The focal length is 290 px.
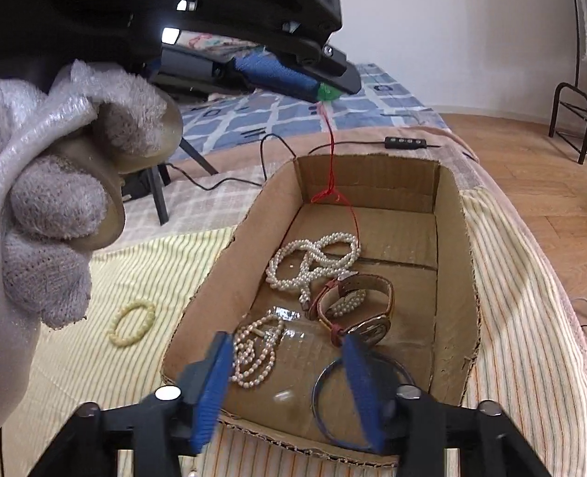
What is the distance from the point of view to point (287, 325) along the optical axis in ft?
0.716

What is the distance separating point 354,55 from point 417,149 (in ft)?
3.972

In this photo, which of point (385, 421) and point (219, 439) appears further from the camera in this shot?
point (219, 439)

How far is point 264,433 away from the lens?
4.34 inches

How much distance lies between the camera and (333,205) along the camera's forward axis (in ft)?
1.065

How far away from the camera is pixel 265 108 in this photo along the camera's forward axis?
80.9cm

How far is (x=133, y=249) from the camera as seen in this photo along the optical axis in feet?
1.145

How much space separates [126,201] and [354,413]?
0.524 meters

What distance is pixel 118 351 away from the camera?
232mm

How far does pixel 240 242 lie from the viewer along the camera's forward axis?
23.1cm

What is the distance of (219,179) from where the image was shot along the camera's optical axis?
1.472ft

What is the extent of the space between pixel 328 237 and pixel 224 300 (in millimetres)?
115

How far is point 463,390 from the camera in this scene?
0.343ft

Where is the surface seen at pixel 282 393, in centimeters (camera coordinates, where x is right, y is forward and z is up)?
(-0.8, 17.6, -10.7)

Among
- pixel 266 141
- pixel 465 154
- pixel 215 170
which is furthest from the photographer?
pixel 266 141

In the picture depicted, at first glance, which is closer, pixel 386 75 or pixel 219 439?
pixel 219 439

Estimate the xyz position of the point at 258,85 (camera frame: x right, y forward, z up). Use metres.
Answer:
(-0.017, 0.129, 0.078)

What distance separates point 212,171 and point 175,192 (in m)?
0.073

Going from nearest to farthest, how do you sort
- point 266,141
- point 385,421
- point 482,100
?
1. point 385,421
2. point 266,141
3. point 482,100

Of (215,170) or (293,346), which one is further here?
(215,170)

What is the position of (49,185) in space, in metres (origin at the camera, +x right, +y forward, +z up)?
(-0.057, 0.048, 0.014)

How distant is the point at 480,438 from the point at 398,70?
5.431ft

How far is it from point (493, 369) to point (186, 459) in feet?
0.774
